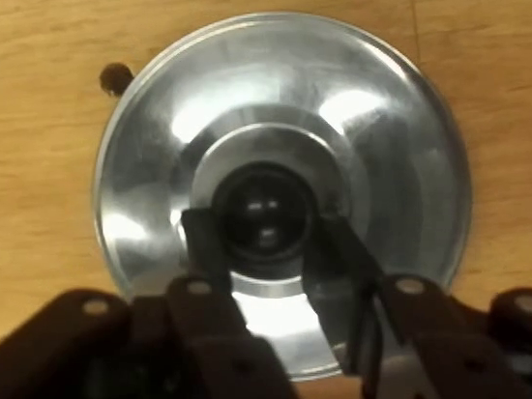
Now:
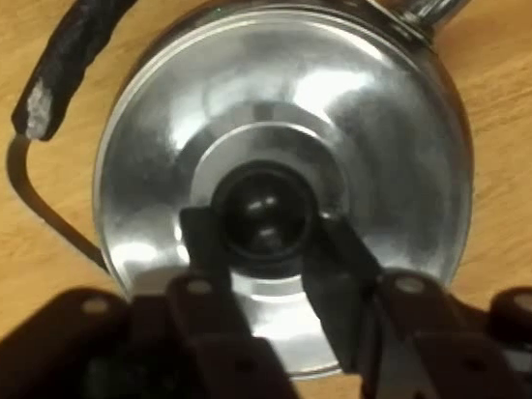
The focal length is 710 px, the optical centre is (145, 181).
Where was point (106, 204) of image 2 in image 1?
moved
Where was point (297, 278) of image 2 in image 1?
moved
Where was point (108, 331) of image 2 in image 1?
on the gripper
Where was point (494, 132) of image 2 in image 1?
out of view
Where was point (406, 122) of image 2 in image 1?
moved
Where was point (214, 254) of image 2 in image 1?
on the gripper
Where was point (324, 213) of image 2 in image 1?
moved
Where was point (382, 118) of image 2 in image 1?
moved
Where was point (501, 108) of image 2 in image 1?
out of view
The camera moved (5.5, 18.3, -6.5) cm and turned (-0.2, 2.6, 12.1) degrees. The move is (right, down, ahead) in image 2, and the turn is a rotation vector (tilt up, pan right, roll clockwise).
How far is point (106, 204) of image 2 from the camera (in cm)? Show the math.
In image 1: it moved, so can't triangulate
Depth ≈ 19.2 cm
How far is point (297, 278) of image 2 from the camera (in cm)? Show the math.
In image 1: it moved, so can't triangulate
Depth ≈ 17.6 cm
